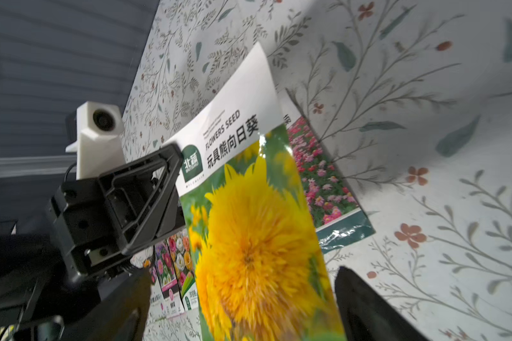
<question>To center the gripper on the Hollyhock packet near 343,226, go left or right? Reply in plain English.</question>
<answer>For alignment with the Hollyhock packet near 343,226, the direction of travel is right.</answer>
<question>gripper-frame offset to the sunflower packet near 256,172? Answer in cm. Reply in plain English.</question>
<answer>The fingertips will meet the sunflower packet near 256,172 after a gripper-frame move of 0.5 centimeters right, 3.4 centimeters up and 3.2 centimeters forward.</answer>
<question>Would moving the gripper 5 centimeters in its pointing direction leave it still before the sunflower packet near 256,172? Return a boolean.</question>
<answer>False</answer>
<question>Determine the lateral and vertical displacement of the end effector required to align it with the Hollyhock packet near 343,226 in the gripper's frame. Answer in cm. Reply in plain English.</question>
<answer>The alignment correction needed for the Hollyhock packet near 343,226 in the end effector's frame is 9.6 centimeters right and 6.4 centimeters down.</answer>
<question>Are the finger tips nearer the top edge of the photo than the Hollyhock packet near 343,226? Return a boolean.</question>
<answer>False.</answer>
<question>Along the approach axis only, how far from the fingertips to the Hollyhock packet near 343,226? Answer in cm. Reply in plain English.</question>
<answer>Along the gripper's pointing direction, the Hollyhock packet near 343,226 lies ahead of the fingertips by 10.1 centimeters.</answer>
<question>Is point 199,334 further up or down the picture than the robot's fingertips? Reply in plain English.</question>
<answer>Point 199,334 is further down in the picture.</answer>
